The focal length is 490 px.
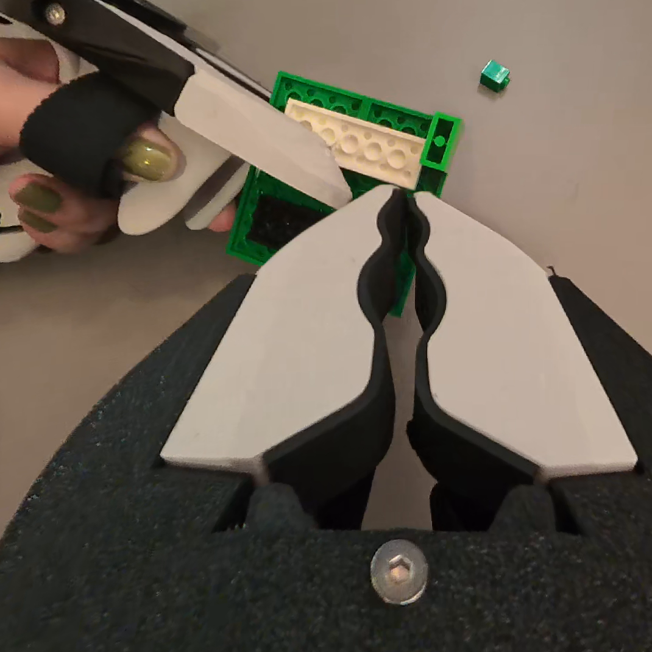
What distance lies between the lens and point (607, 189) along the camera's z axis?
0.180 metres

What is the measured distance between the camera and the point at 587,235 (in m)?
0.181

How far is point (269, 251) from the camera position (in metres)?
0.168

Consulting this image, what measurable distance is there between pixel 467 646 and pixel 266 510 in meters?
0.026

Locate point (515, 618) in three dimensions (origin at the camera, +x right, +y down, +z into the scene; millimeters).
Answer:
(18, 27, 50)

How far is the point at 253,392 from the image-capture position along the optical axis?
78 millimetres

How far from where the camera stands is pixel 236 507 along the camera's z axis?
0.067 m

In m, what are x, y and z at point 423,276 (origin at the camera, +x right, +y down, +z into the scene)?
(0.020, -0.010, 0.096)

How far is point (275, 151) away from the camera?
13.7 cm

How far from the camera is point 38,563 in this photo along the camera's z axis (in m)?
0.065

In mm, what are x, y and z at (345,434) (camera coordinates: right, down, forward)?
(3, 14, 72)

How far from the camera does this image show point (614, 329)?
0.078 m

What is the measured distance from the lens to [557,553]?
5.3 centimetres
